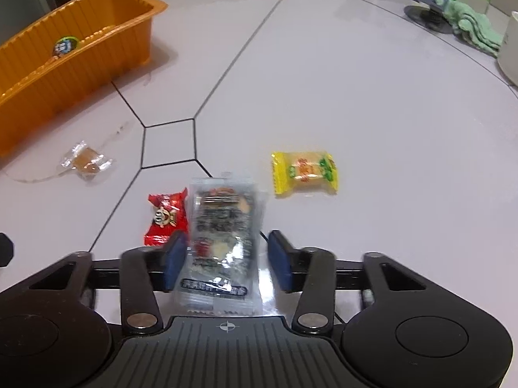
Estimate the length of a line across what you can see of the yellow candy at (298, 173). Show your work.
True size: about 4.7 cm
Opposite edges: (272, 175), (338, 171)
Size in the image = sqrt((338 - 272)^2 + (175 - 171)^2) = 66 px
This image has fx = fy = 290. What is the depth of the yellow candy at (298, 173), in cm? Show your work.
Depth = focal length * true size / size in the image = 290 * 4.7 / 66 = 20.7 cm
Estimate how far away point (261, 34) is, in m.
0.32
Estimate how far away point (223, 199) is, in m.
0.17
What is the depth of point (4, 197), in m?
0.23
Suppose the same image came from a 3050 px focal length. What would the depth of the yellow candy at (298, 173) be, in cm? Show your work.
Depth = focal length * true size / size in the image = 3050 * 4.7 / 66 = 217.2 cm
